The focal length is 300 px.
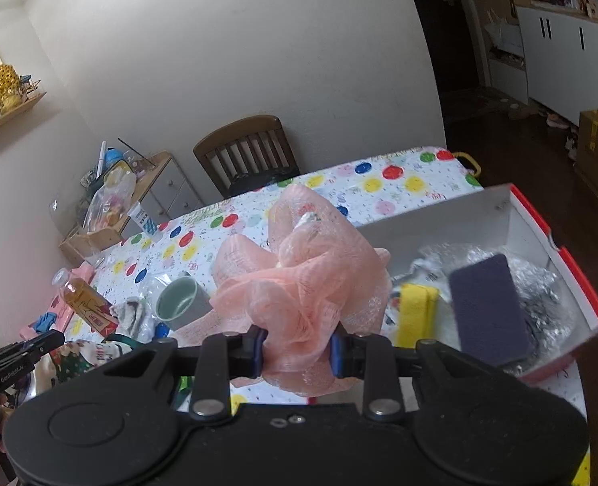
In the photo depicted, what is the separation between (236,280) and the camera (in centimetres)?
12.4

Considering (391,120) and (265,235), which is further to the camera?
(391,120)

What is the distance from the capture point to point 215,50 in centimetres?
101.8

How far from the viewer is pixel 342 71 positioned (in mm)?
1095

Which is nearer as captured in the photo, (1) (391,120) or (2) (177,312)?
(2) (177,312)

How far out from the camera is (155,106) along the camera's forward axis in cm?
116.2

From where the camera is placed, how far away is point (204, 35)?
971 millimetres

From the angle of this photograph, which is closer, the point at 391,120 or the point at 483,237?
the point at 483,237

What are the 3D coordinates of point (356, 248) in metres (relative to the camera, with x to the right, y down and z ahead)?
(0.026, 0.002, 0.132)

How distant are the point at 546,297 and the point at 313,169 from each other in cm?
126.4

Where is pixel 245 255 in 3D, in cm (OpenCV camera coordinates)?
(-2.5, 0.6, 13.9)

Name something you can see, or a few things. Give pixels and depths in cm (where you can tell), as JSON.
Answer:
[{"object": "pink mesh bath pouf", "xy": [304, 275]}, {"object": "red box", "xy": [561, 259]}, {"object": "yellow sponge", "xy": [415, 311], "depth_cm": 28.3}, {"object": "dark purple sponge", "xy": [491, 307], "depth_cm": 23.7}]

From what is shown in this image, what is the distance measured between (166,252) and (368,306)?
2.192 feet

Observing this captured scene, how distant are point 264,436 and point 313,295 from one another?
6.8 cm

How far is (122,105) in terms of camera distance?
1.132 metres

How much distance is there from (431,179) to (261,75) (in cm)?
91.9

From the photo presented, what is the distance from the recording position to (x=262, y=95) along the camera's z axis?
1168 mm

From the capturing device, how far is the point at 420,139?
4.219 feet
